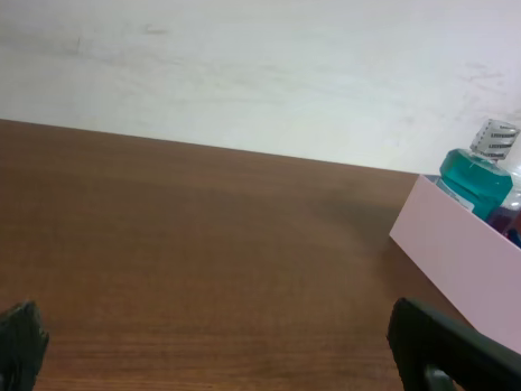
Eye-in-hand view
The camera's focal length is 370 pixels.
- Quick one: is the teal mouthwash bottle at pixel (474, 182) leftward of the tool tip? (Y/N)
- N
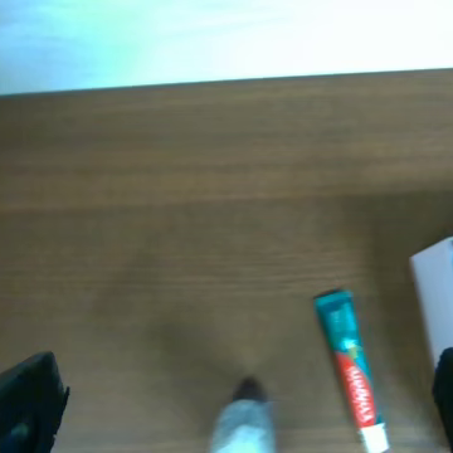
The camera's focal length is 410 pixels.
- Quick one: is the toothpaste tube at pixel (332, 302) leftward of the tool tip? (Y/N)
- N
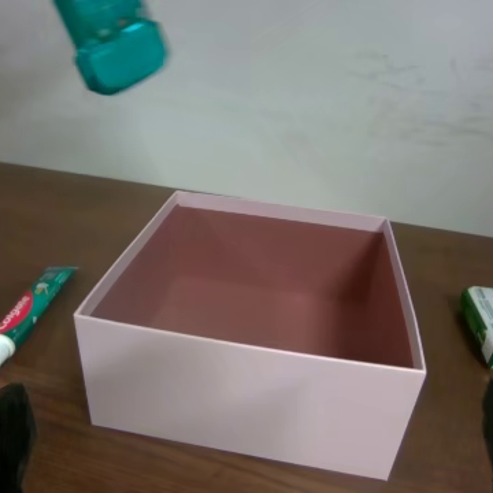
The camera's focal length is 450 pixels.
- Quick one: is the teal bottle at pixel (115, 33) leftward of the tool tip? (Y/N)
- Y
